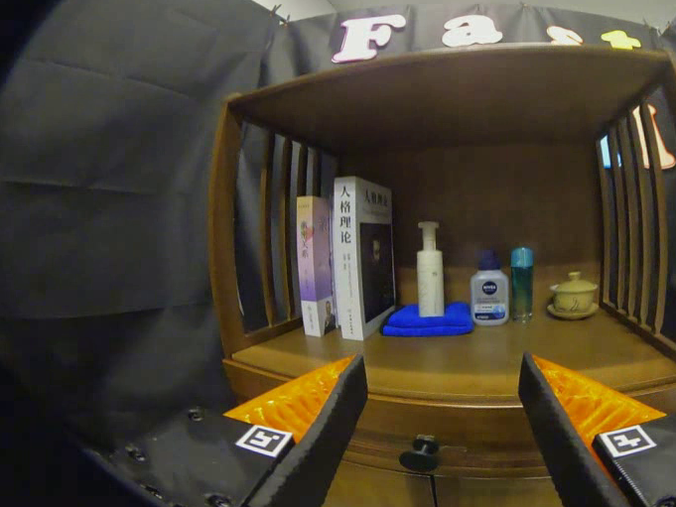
Which sits closer to the camera, point column 481, row 333 or point column 509, row 425, in this frame? -> point column 509, row 425
From the camera, how far is point column 406, row 106? Report lengths in mm. Leave out the unit. -> 396
Point column 546, row 105 is it farther from camera than point column 533, row 56? -> yes
Along the viewing direction, how far away is point column 383, row 449? Report lengths in mm. Leave out the unit. -> 299
Could you work out the distance between point column 509, row 425 and point column 383, row 449? Report lengths in mm. Leave out the unit. -> 144
Tell me the distance from the camera to point column 625, row 65. Report lengths in mm. Leave out the unit. -> 176
Find the distance between point column 406, row 106 and point column 533, row 56. Report lengths in mm. Leave out the unit. -> 199
Can you measure point column 481, row 333 to point column 546, row 105? Report lengths in mm. Leave out the unit. -> 391
